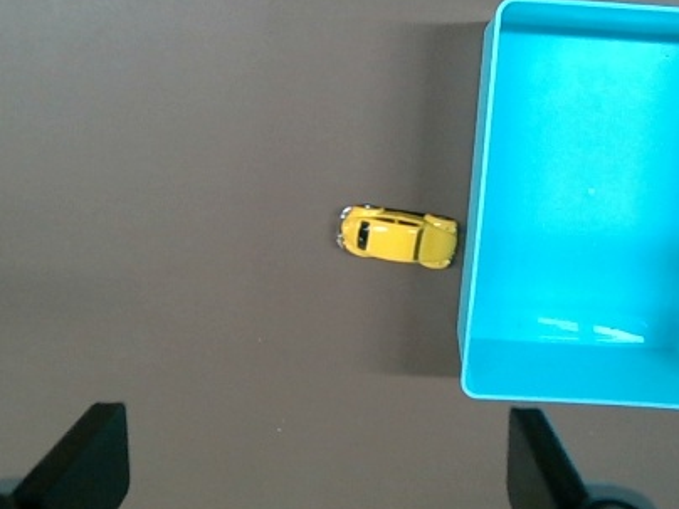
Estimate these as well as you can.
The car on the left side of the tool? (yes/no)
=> no
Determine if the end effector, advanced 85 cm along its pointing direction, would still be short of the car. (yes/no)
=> no
